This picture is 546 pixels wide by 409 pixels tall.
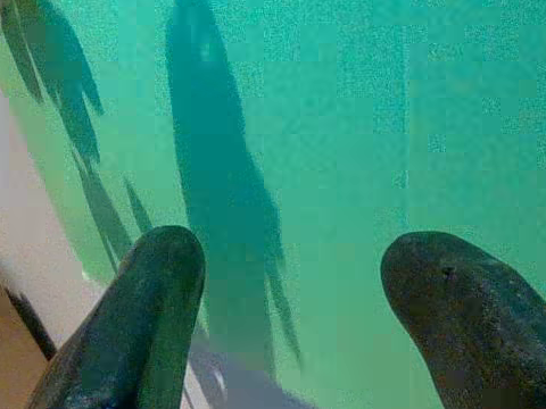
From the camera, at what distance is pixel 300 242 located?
6.84 inches

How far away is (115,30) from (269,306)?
0.439ft

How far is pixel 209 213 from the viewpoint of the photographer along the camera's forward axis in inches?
8.00

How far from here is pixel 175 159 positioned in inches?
7.91

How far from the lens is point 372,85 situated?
126 mm

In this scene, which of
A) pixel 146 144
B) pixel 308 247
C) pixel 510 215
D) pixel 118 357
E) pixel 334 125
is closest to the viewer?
pixel 118 357

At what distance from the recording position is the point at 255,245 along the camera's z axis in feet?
0.633

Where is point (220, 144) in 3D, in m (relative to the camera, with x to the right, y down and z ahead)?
(-0.020, -0.023, 0.178)

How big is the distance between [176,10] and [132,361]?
134 millimetres

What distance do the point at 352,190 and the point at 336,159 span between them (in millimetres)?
11

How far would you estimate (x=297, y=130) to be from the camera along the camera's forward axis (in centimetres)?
15.1

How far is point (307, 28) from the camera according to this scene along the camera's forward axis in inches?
5.16

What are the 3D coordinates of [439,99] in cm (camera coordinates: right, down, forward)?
(4.1, -2.6, 11.6)

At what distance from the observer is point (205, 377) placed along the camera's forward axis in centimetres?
32.3

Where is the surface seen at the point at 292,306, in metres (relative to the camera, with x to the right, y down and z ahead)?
(0.008, 0.043, 0.196)

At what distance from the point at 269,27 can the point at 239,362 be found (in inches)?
7.42

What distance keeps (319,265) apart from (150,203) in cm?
10.4

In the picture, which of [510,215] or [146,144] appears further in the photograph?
[146,144]

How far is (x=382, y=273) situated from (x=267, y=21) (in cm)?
8.3

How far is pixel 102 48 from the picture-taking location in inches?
7.82

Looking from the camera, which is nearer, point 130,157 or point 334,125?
point 334,125

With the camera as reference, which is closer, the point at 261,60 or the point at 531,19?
the point at 531,19

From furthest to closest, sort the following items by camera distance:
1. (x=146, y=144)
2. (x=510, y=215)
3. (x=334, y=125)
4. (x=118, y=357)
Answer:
(x=146, y=144) → (x=334, y=125) → (x=510, y=215) → (x=118, y=357)
